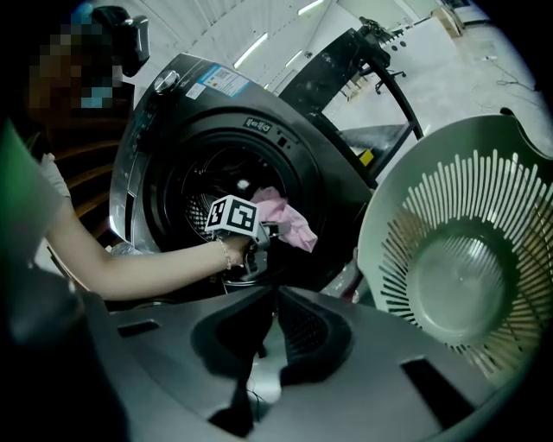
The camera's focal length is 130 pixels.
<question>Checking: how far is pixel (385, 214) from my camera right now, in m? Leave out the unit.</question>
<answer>0.185</answer>
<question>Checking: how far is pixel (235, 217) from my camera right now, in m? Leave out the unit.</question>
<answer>0.220</answer>
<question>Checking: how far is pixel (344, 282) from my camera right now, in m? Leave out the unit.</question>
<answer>0.439</answer>
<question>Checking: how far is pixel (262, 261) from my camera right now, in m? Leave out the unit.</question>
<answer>0.269</answer>
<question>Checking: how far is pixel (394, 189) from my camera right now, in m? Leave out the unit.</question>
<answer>0.175</answer>
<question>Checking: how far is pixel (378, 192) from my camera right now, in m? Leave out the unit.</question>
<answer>0.172</answer>
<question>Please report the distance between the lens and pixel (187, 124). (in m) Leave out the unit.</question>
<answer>0.209</answer>
